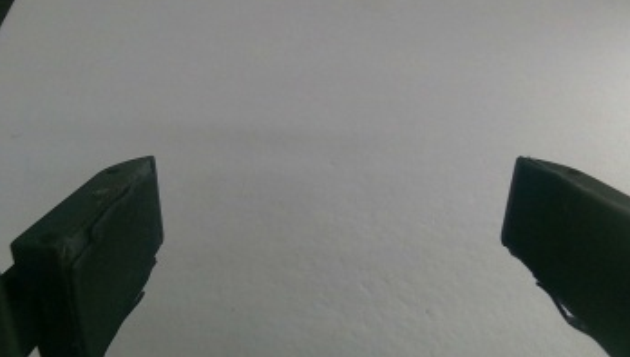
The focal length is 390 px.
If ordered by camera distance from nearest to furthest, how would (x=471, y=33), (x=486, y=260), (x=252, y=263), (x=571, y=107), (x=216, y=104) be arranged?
1. (x=252, y=263)
2. (x=486, y=260)
3. (x=216, y=104)
4. (x=571, y=107)
5. (x=471, y=33)

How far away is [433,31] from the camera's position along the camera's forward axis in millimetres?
263

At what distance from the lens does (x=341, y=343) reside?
139 mm

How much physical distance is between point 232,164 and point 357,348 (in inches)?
3.54

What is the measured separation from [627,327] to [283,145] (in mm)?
139

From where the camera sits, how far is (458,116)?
22.0 centimetres

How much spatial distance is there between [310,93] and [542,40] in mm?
182

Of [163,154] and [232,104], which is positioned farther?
[232,104]

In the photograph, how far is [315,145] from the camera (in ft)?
0.617

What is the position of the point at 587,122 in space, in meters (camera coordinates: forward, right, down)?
(0.238, 0.159, -0.033)

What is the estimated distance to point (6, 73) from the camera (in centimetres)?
17.7

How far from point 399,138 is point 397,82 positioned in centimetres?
4.3

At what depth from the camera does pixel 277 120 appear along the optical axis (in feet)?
0.633

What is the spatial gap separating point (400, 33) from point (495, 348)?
0.623 feet

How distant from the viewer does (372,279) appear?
15.5 centimetres

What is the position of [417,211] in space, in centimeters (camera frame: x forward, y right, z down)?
(17.8, 4.5, 1.4)

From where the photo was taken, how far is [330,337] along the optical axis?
0.139 metres

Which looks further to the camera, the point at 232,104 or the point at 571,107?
the point at 571,107

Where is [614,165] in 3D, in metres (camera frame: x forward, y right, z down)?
(0.220, 0.161, -0.007)

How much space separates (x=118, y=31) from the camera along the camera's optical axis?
0.683ft

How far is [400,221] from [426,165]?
3.7 cm

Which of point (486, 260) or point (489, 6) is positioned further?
point (489, 6)

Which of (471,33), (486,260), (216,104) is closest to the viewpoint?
(486,260)
